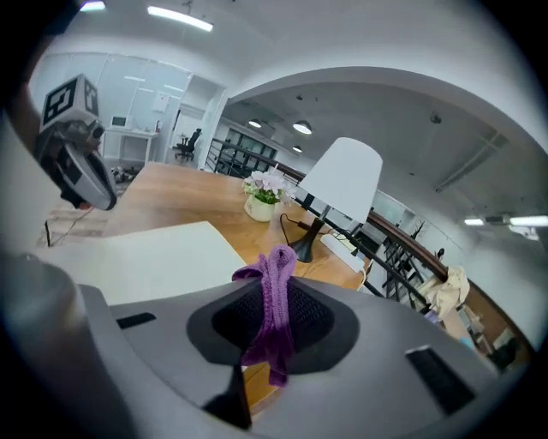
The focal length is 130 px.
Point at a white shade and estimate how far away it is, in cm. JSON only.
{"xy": [343, 178], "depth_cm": 27.1}
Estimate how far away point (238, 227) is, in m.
0.405
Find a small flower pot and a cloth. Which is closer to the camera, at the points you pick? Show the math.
Small flower pot: at (259, 211), depth ≈ 48.4 cm
Cloth: at (271, 270), depth ≈ 9.9 cm
Depths: 9.9 < 48.4
Answer: cloth
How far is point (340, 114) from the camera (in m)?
2.702
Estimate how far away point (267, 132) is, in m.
4.951
